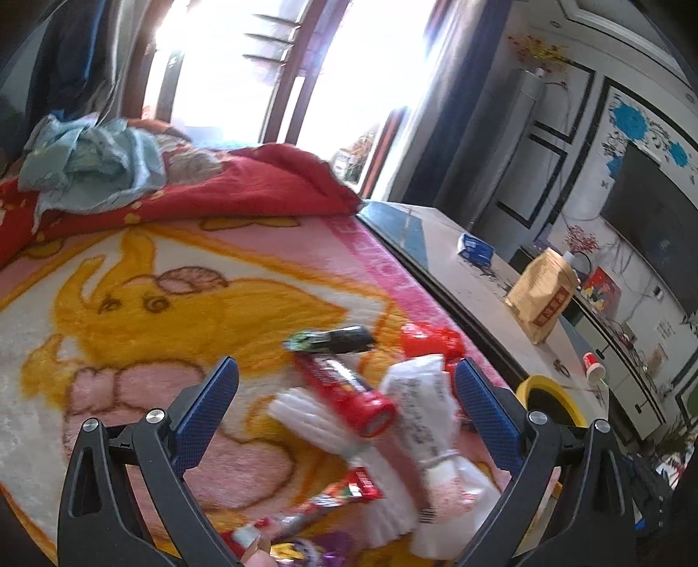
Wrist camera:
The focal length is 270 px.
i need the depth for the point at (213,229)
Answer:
34.0 cm
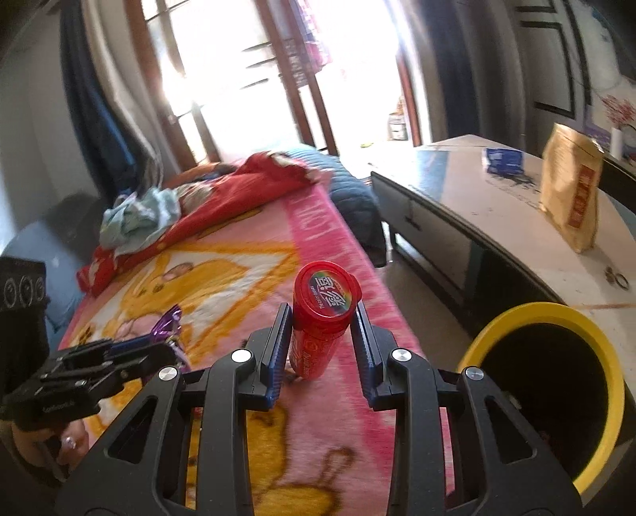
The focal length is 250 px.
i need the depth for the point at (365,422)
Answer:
15.6 cm
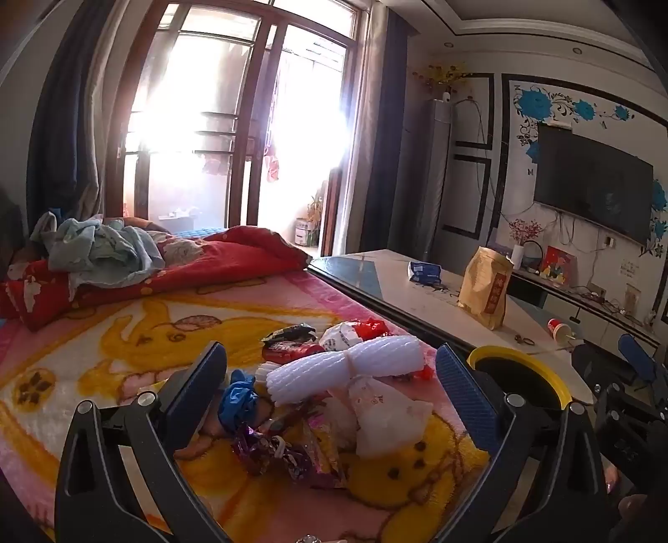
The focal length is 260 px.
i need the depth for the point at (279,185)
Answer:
251.6 cm
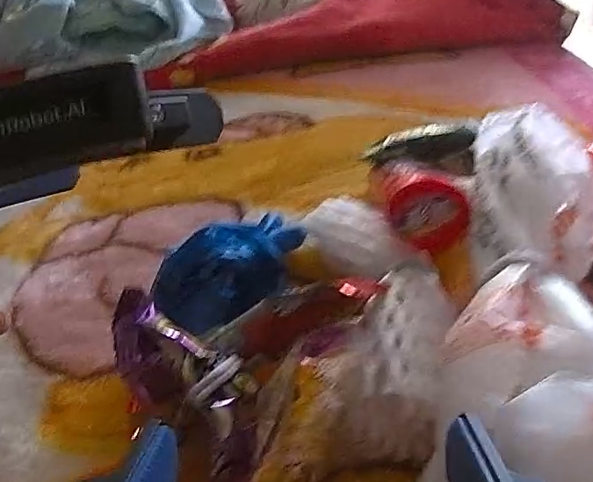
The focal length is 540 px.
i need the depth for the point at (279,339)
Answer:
19.1 cm
